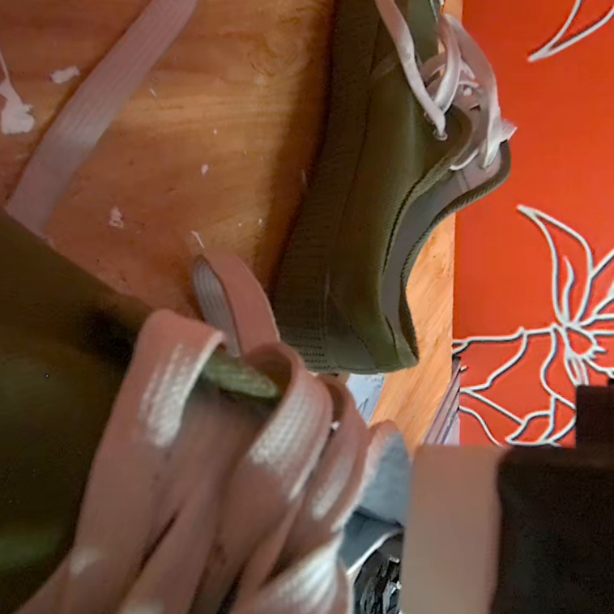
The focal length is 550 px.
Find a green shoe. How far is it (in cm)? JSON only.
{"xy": [415, 155], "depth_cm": 27.5}
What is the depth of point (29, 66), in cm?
15.0
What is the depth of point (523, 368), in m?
0.75
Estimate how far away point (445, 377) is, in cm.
69.1
